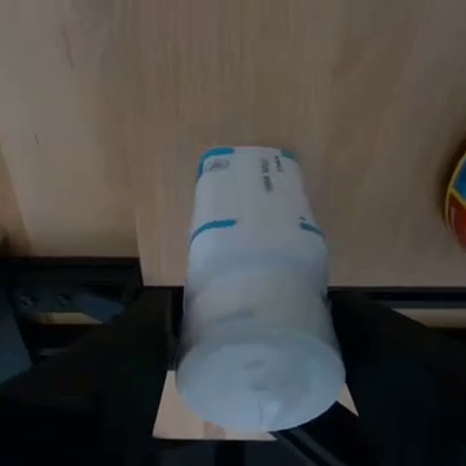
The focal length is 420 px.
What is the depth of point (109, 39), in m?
0.173
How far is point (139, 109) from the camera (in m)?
0.144
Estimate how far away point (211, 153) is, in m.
0.148
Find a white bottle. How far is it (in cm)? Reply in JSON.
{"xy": [253, 322], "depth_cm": 8.8}
